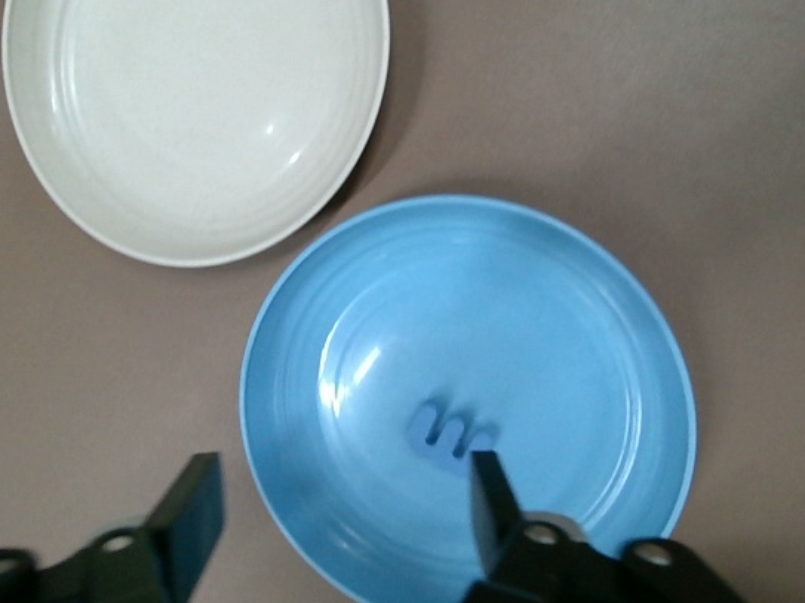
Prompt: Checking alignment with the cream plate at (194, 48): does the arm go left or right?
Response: left

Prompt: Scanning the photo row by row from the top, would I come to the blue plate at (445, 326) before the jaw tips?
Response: yes

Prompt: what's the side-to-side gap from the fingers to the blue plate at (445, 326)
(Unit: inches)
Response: right by 1.6

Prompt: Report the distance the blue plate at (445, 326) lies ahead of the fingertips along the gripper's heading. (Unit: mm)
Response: 109

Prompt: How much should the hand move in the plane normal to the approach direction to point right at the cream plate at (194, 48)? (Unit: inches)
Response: left by 3.3 / up by 6.0

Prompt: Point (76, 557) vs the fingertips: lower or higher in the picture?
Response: lower

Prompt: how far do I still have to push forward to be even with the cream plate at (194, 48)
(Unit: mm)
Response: 144

